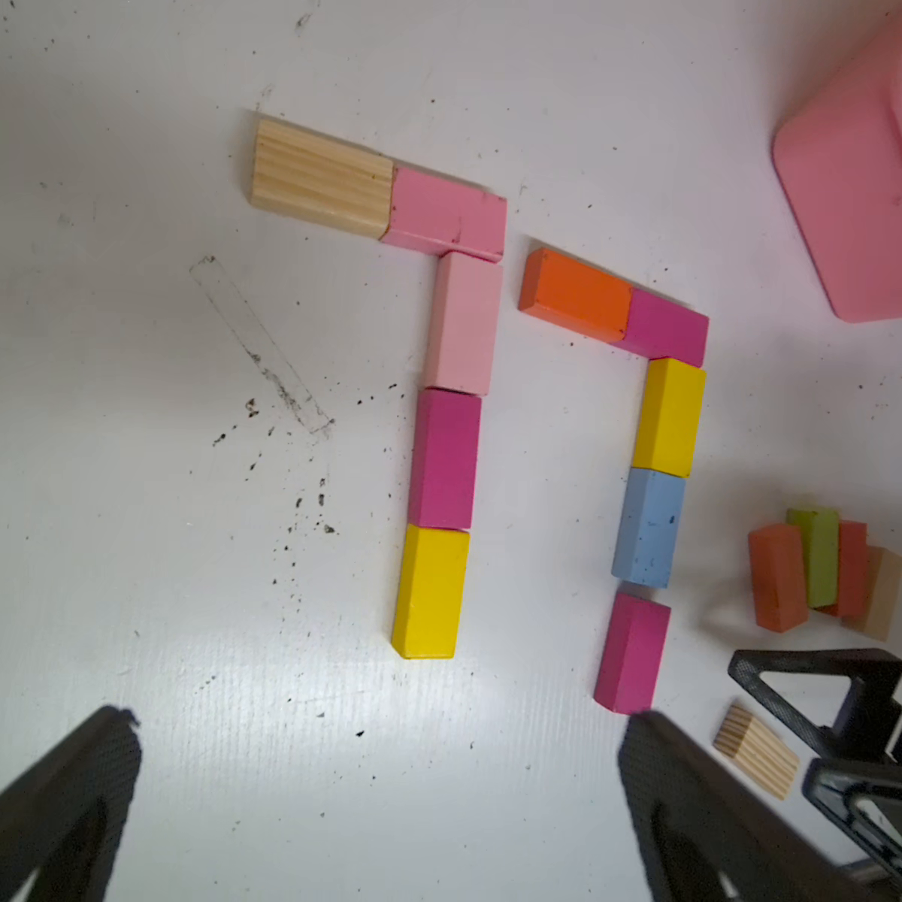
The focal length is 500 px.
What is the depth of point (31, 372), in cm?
19.4
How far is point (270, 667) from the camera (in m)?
0.226
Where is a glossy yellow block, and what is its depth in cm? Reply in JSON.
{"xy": [437, 549], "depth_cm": 23.8}
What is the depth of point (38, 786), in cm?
7.2
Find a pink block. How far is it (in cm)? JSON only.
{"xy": [447, 217], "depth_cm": 23.5}
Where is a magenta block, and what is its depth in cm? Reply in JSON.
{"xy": [447, 415], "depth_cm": 23.8}
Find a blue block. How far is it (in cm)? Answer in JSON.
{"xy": [652, 490], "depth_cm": 28.3}
